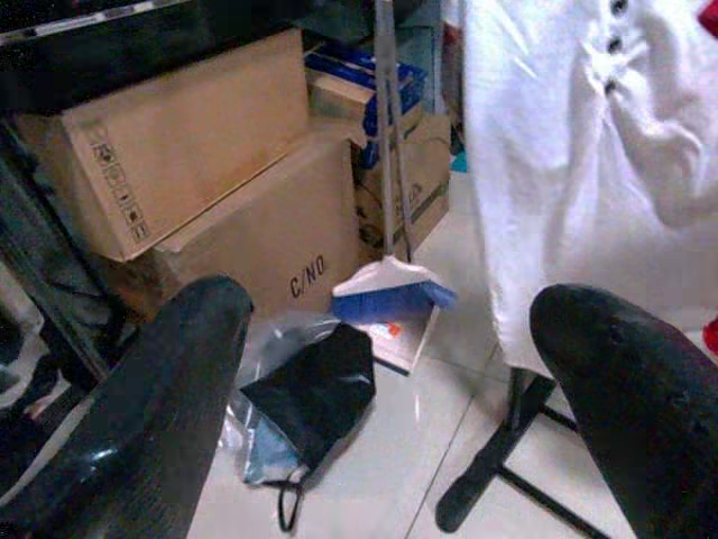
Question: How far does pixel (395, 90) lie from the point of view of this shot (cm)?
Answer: The depth is 83.4 cm.

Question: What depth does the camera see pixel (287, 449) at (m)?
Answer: Around 0.746 m.

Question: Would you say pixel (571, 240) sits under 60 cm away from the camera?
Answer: Yep

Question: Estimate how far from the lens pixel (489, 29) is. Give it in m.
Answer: About 0.397 m from the camera.

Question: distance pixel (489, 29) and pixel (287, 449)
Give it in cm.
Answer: Straight line: 66.0 cm.

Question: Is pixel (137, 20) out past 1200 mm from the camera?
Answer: Nope

